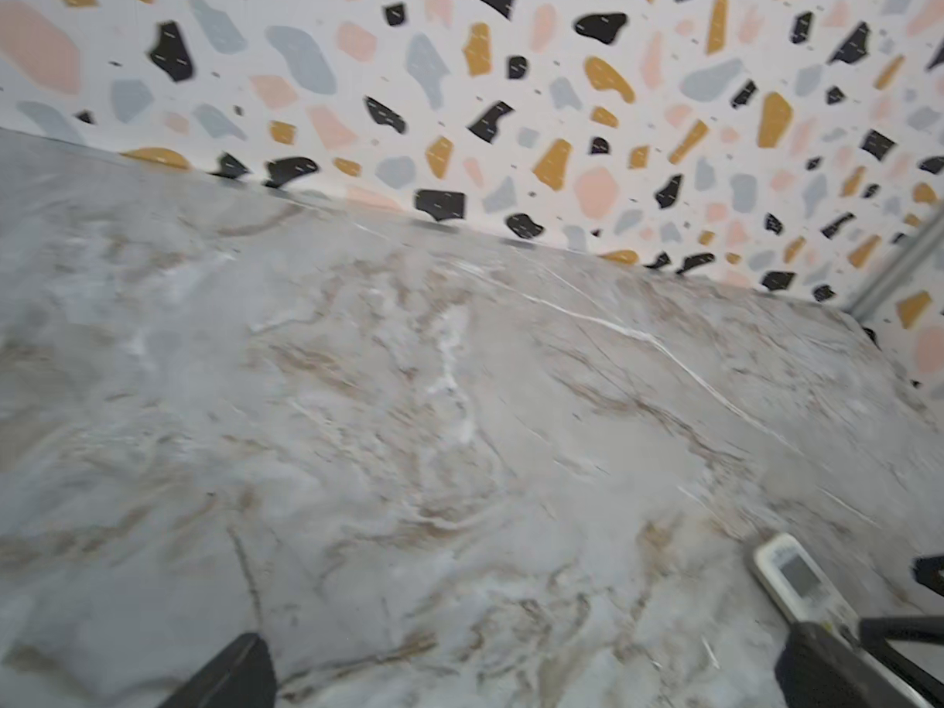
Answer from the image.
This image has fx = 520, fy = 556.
1. Which way should I jog the tool to line it up with the remote control near x=797, y=583, left or right?
Right.
2. What is the projected distance from the fingertips to the remote control near x=797, y=583 along the approach direction? No need to be exact.
20 cm.
